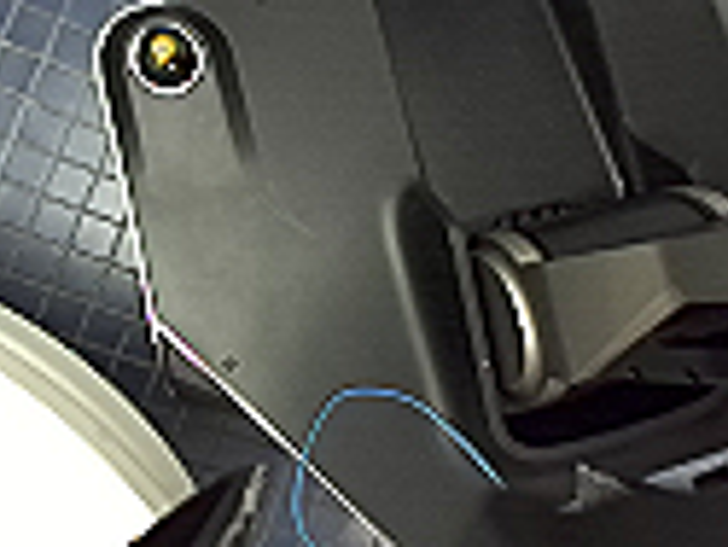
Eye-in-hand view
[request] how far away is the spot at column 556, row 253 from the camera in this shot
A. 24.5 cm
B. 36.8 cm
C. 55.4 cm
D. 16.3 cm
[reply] B. 36.8 cm
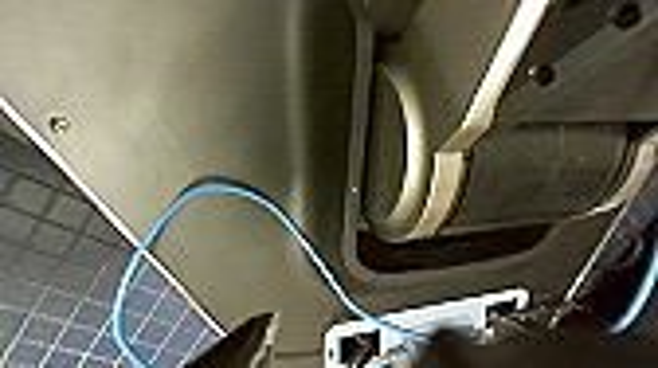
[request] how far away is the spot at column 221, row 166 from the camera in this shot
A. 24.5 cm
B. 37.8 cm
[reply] A. 24.5 cm
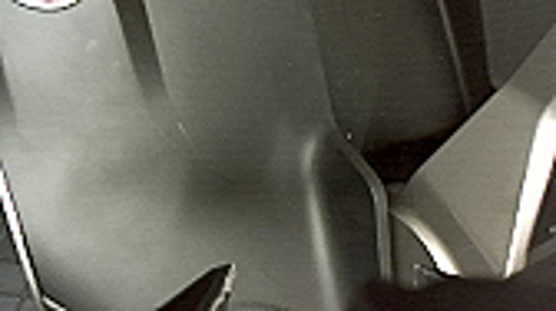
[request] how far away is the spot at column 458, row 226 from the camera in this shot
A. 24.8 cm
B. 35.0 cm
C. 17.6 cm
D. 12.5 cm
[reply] C. 17.6 cm
